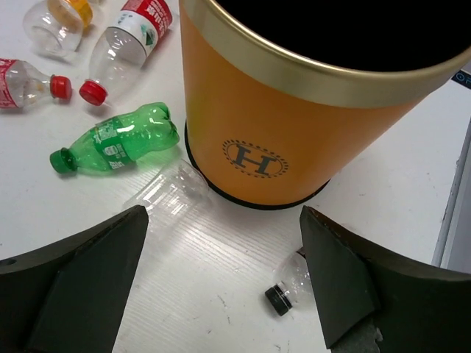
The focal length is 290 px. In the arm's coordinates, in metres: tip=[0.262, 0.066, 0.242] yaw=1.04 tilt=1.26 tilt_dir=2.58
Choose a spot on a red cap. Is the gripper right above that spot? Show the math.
Red cap: pixel (92, 92)
Where the gripper would land: (209, 259)
Offset right in the image ≈ -0.165 m
Offset up in the image ≈ 0.204 m
Image right, in the arm's axes = (cos(yaw), sin(yaw)) = (cos(1.04), sin(1.04)) = (0.506, 0.862)
Image up, in the arm's axes = (-sin(yaw), cos(yaw)) = (-0.862, 0.506)
Move = offset right * image right + offset up * image up = -0.165 * (0.506, 0.862) + 0.204 * (-0.862, 0.506) = (-0.259, -0.039) m
New position = tip + move = (0.262, 0.066) + (-0.259, -0.039) = (0.003, 0.027) m
Distance to move = sqrt((-0.259)^2 + (-0.039)^2) = 0.262 m
Lined up (within 0.02 m)? 0.262 >= 0.02, so no
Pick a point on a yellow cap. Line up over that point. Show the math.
Yellow cap: pixel (59, 11)
Where the gripper would land: (209, 259)
Offset right in the image ≈ -0.234 m
Offset up in the image ≈ 0.338 m
Image right, in the arm's axes = (cos(yaw), sin(yaw)) = (cos(1.04), sin(1.04)) = (0.506, 0.862)
Image up, in the arm's axes = (-sin(yaw), cos(yaw)) = (-0.862, 0.506)
Move = offset right * image right + offset up * image up = -0.234 * (0.506, 0.862) + 0.338 * (-0.862, 0.506) = (-0.410, -0.031) m
New position = tip + move = (0.262, 0.066) + (-0.410, -0.031) = (-0.148, 0.035) m
Distance to move = sqrt((-0.410)^2 + (-0.031)^2) = 0.411 m
Lined up before moving (within 0.02 m)? 0.411 >= 0.02, so no
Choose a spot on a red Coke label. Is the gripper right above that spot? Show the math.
Red Coke label: pixel (7, 102)
Where the gripper would land: (209, 259)
Offset right in the image ≈ -0.273 m
Offset up in the image ≈ 0.189 m
Image right, in the arm's axes = (cos(yaw), sin(yaw)) = (cos(1.04), sin(1.04)) = (0.506, 0.862)
Image up, in the arm's axes = (-sin(yaw), cos(yaw)) = (-0.862, 0.506)
Move = offset right * image right + offset up * image up = -0.273 * (0.506, 0.862) + 0.189 * (-0.862, 0.506) = (-0.301, -0.140) m
New position = tip + move = (0.262, 0.066) + (-0.301, -0.140) = (-0.039, -0.074) m
Distance to move = sqrt((-0.301)^2 + (-0.140)^2) = 0.332 m
Lined up (within 0.02 m)? 0.332 >= 0.02, so no
